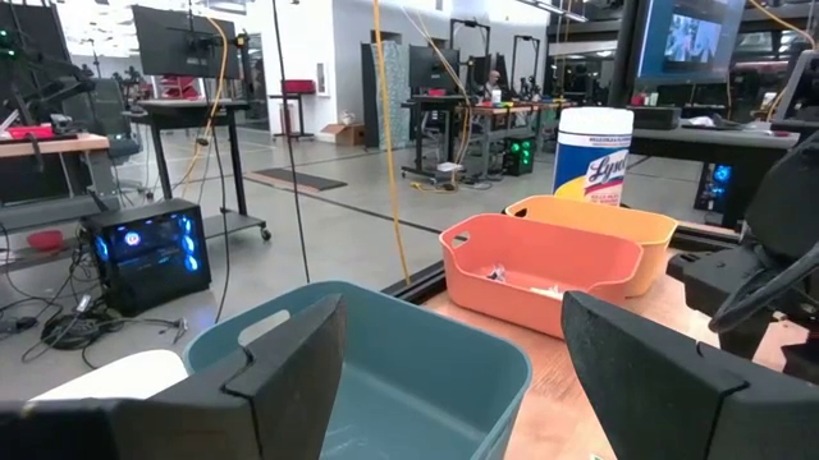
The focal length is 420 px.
Moving straight along its axis, the tool tip reaches the level of the teal bin @ (383, 382) after 7 inches.
Centering the claw on the teal bin @ (383, 382) means moving it 1 inch left and 7 inches down.
